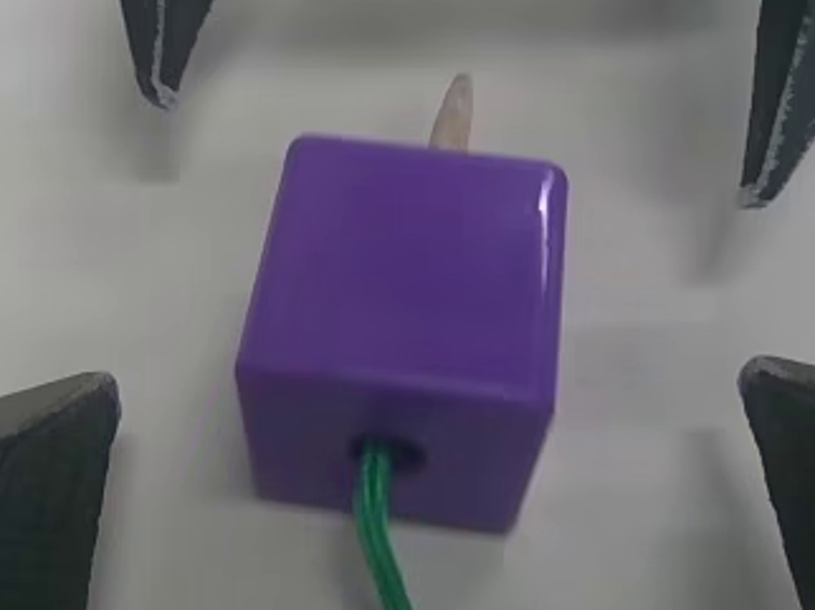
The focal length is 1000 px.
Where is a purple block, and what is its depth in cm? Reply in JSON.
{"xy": [406, 297], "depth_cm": 9.3}
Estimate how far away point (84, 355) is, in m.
0.117
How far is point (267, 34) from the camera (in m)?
0.150
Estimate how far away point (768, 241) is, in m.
0.126
